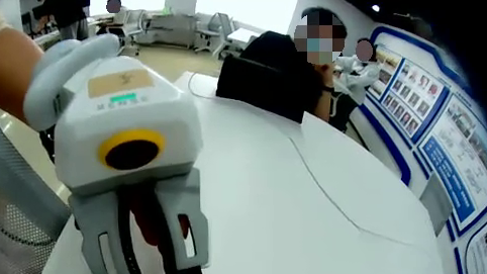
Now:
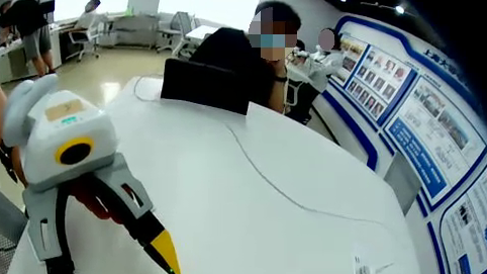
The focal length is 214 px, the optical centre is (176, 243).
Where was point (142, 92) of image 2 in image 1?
[197, 88]
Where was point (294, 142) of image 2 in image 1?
[346, 157]
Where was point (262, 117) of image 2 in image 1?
[316, 128]
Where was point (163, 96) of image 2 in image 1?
[218, 94]
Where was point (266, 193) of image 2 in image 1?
[326, 209]
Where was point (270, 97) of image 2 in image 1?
[316, 107]
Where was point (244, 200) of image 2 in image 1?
[307, 215]
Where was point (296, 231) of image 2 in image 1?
[352, 252]
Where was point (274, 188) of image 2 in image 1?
[333, 205]
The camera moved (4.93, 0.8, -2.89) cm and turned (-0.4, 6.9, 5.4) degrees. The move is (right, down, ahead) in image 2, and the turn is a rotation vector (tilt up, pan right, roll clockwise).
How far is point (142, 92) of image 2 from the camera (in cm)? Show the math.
Match in image 1: (197, 88)
Lens distortion: too large to triangulate
Depth by eye ≈ 44.2 cm
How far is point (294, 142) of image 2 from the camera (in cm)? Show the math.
Match in image 1: (346, 157)
Lens distortion: too large to triangulate
Depth by eye ≈ 45.8 cm
